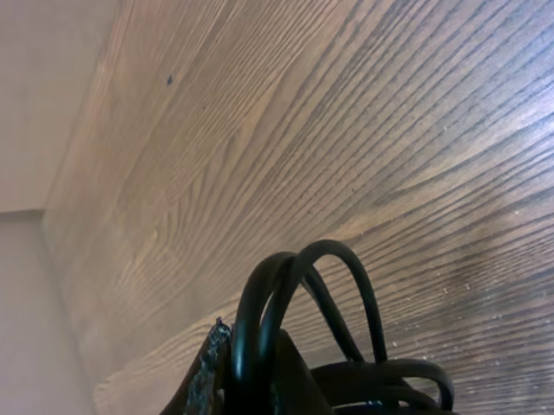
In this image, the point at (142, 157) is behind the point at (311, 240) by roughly 17 cm.
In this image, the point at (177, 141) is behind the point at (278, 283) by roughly 31 cm.
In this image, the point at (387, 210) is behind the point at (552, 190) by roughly 6 cm.
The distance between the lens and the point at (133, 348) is 56 cm.
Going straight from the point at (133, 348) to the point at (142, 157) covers 29 cm.
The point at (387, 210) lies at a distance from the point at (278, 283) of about 17 cm.
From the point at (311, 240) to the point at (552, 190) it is 15 cm.
